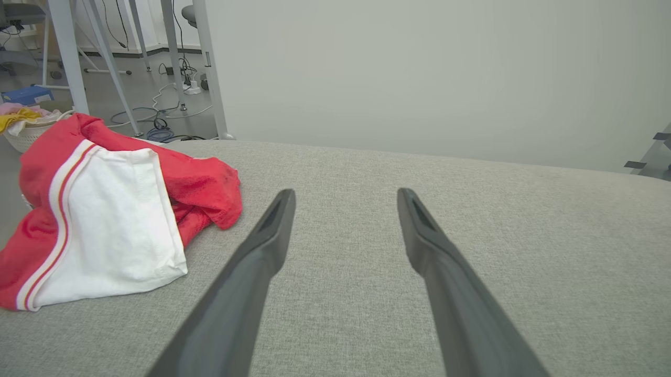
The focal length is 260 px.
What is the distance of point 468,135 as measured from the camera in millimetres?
670

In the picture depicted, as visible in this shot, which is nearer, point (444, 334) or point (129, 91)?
point (444, 334)

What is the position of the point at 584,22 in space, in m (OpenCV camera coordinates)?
(0.517, -0.328, 0.499)

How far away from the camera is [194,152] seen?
41.4 cm

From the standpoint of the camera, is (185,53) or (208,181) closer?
(208,181)

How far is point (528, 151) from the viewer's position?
68.1 cm

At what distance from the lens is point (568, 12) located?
0.493 metres

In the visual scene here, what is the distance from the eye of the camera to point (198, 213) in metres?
0.265

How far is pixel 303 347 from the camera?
0.613 feet

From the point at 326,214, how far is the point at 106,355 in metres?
0.216

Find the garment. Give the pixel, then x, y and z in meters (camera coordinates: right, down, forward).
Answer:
[104,219], at (-0.198, 0.034, 0.213)

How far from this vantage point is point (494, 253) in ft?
0.863

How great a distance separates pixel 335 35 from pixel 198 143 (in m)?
0.363

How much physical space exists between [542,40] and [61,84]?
8.435 ft

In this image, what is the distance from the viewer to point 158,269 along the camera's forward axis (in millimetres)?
211

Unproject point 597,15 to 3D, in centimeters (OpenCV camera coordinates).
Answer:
(54.1, -33.8, 48.9)

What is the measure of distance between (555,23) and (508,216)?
48.3 centimetres

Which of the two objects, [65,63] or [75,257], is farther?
[65,63]
